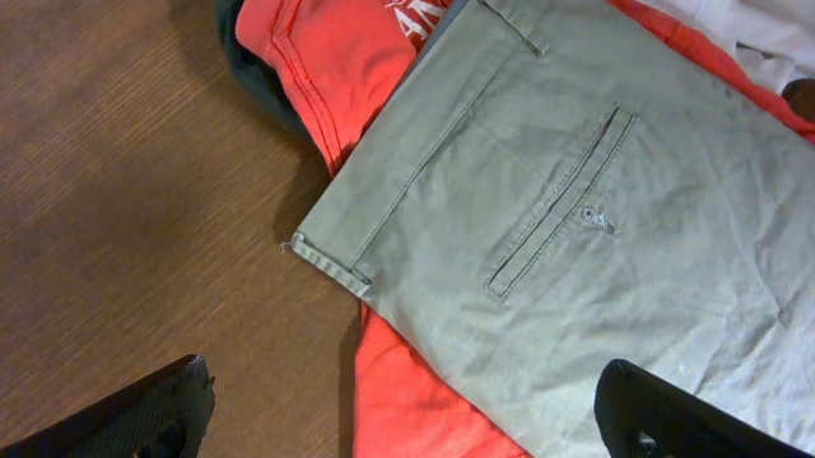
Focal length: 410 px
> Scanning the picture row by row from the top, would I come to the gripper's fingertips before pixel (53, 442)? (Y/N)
Y
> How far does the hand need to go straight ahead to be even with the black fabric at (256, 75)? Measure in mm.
154 mm
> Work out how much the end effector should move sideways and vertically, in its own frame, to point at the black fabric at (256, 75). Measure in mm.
77 mm left / 54 mm up
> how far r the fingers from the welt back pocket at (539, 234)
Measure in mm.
165 mm
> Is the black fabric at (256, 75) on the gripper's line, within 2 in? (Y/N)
N
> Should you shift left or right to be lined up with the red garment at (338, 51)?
left
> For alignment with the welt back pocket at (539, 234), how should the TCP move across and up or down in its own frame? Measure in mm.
77 mm right / 31 mm down
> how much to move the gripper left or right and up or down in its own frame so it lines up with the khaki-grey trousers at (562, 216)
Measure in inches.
3.6 in right / 0.9 in down
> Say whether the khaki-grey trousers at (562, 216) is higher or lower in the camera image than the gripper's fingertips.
higher
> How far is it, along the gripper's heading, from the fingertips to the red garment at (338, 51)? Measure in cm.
16.0 cm
